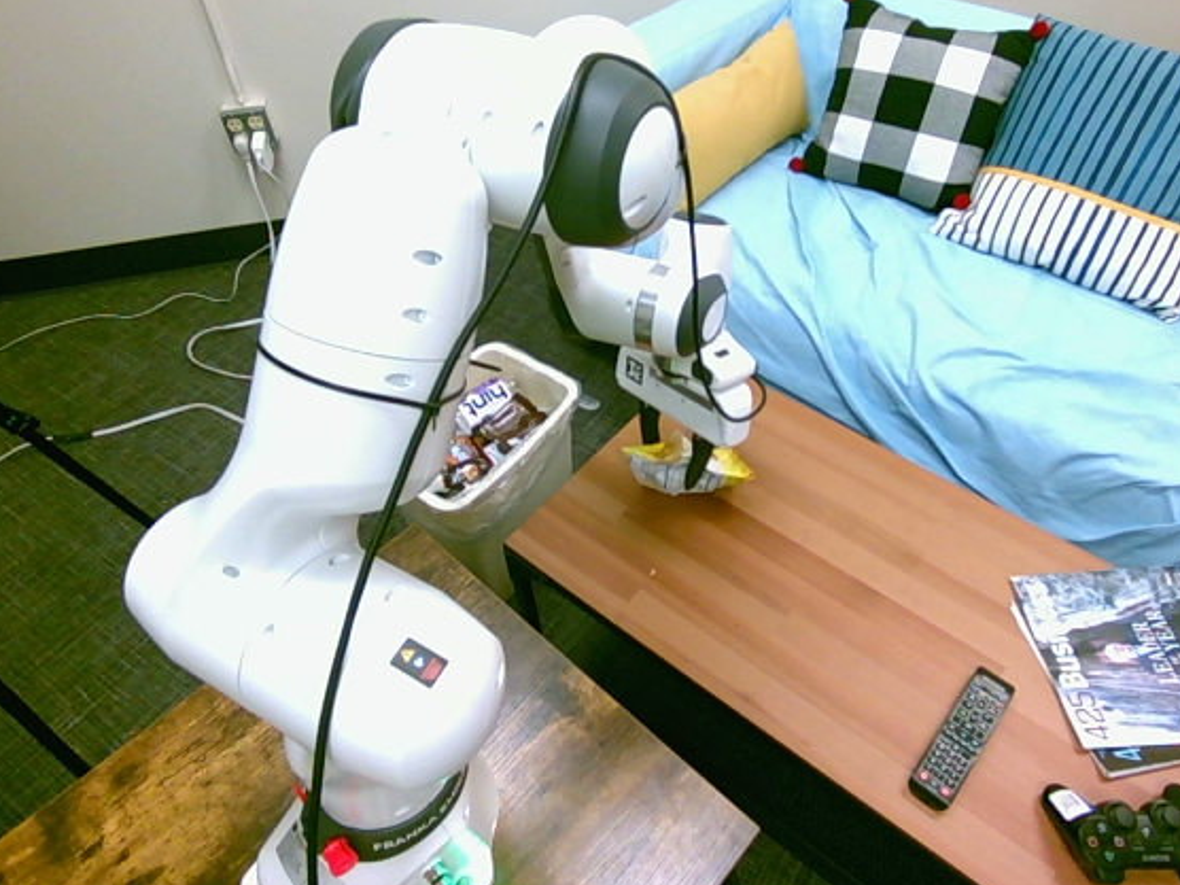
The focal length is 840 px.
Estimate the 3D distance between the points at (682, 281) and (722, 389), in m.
0.16
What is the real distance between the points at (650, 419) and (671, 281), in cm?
27.6
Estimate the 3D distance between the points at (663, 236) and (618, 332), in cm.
12.8
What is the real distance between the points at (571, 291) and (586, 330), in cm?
5.2
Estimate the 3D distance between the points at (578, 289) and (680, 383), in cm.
21.0
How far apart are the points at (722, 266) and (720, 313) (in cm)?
6.1
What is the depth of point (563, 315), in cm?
88.4
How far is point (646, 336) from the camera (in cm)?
86.2
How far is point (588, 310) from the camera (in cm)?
87.0
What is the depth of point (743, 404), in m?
0.96
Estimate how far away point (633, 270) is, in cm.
86.1
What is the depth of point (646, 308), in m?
0.85
